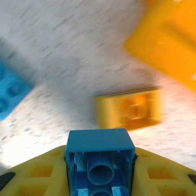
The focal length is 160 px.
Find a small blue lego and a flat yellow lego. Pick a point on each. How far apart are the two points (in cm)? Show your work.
Small blue lego: at (101, 155), depth ≈ 8.0 cm
Flat yellow lego: at (131, 108), depth ≈ 13.1 cm
Offset in the image plane ≈ 3.3 cm
Depth offset = 13.1 - 8.0 = 5.1 cm
Distance = √(offset in the image plane² + depth offset²) = √(3.3² + 5.1²) = 6.1 cm
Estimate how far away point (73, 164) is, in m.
0.076
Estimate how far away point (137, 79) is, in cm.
15.0
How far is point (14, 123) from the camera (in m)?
0.132
